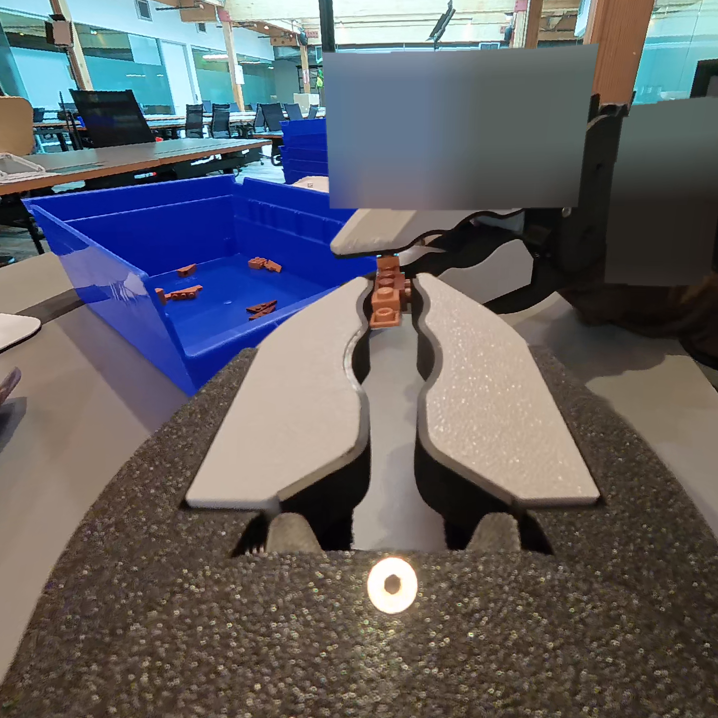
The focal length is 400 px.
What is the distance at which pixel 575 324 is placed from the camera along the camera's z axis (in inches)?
14.20

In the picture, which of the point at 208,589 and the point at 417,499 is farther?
the point at 417,499

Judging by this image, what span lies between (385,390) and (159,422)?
0.492ft

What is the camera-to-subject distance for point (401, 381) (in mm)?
305

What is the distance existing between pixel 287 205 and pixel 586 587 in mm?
461

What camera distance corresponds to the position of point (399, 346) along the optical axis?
344mm

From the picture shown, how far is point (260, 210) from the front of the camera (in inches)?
19.18

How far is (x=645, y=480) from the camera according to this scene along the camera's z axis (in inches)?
2.54

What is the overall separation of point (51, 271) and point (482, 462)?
2.012ft

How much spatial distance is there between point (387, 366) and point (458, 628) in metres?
0.275

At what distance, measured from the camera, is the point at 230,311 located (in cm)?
40.9

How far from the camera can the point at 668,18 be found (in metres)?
3.328

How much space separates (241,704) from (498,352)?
7.2 centimetres

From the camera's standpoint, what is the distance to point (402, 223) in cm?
13.6

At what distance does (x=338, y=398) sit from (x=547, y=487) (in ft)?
0.135

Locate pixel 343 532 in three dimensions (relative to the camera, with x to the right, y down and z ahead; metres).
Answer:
(-0.005, 0.082, 0.209)

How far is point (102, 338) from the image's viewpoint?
380 mm

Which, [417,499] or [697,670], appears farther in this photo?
[417,499]

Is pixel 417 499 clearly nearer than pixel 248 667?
No

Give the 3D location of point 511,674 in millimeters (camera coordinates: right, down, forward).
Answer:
(17, 33, 46)

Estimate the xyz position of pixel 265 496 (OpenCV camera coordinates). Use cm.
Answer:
(-1.4, 2.1, 6.9)
